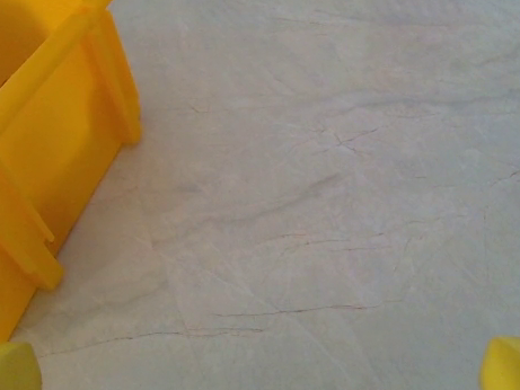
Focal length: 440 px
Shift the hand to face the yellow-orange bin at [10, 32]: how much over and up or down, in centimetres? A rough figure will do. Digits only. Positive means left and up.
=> [13, 5]
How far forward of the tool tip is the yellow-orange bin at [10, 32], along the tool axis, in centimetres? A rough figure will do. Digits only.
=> 17
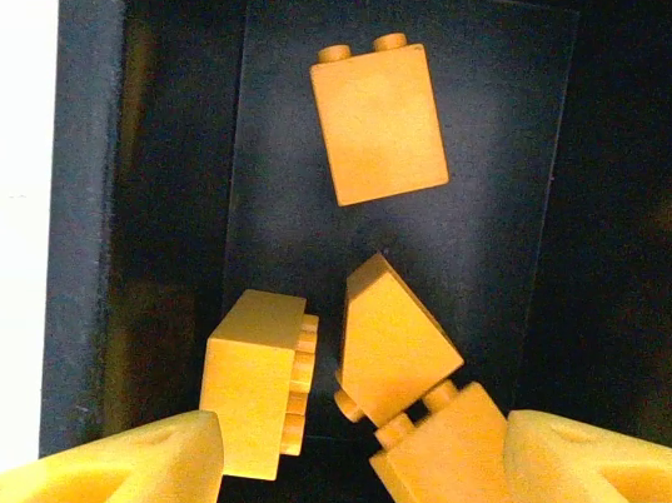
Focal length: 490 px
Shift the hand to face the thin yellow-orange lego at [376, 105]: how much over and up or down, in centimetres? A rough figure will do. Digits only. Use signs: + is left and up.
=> [0, 5]
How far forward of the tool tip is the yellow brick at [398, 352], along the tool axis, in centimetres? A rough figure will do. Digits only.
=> 3
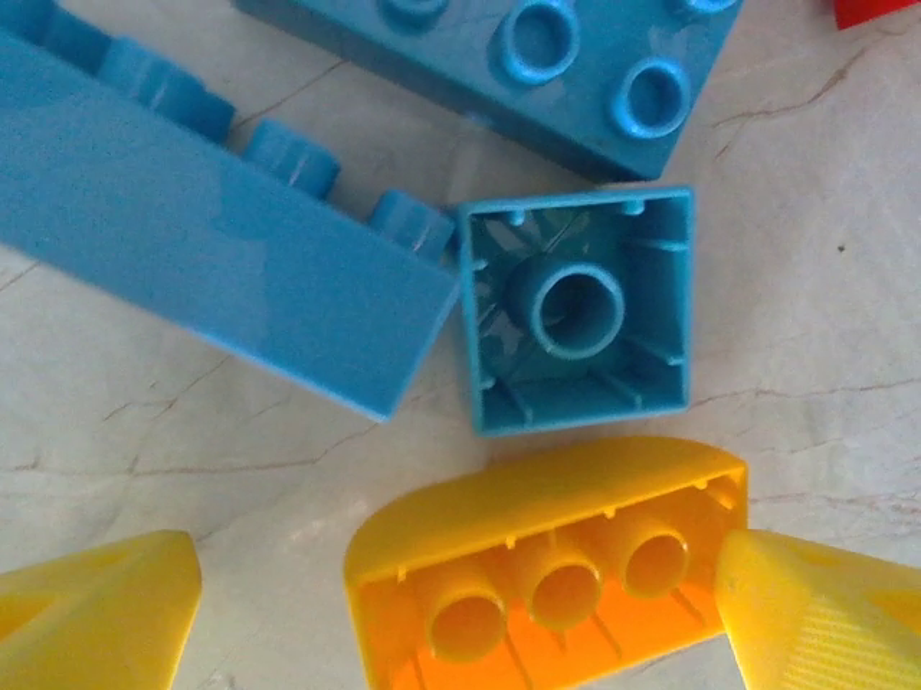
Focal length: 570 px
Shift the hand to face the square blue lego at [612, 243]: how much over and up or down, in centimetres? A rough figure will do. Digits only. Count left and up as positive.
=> [-3, 5]
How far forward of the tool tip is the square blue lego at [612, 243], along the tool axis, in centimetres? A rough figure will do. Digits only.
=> 2
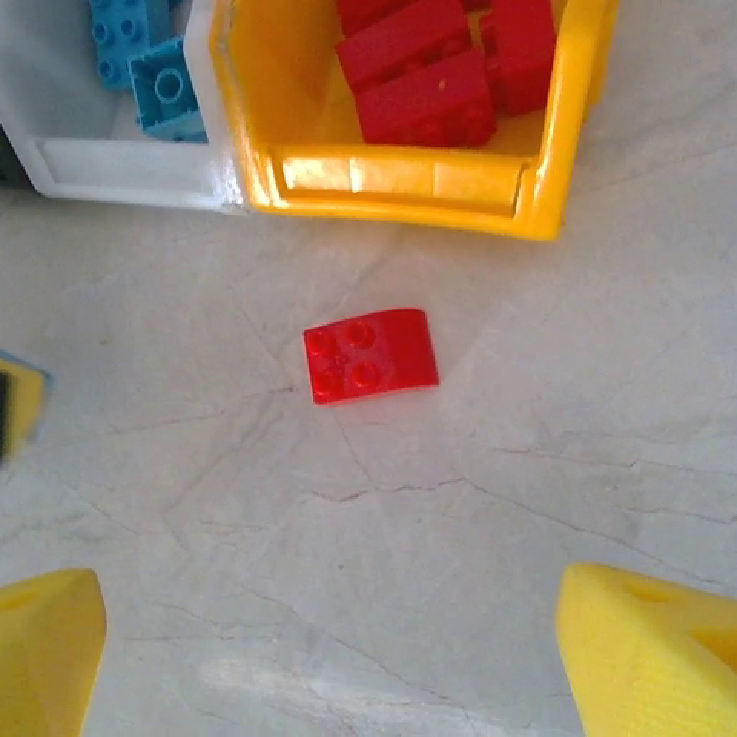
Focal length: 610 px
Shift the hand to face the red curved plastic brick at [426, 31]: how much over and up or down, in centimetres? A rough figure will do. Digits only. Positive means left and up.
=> [-4, 9]
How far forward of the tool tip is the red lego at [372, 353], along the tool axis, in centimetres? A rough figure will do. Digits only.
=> 14
